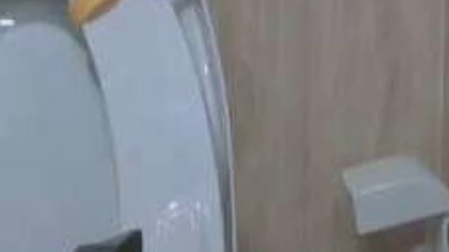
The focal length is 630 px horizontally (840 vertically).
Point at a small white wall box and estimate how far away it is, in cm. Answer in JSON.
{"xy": [396, 191], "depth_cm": 72.1}
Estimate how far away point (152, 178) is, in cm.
48.8
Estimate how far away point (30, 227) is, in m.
0.538
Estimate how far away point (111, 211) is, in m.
0.539
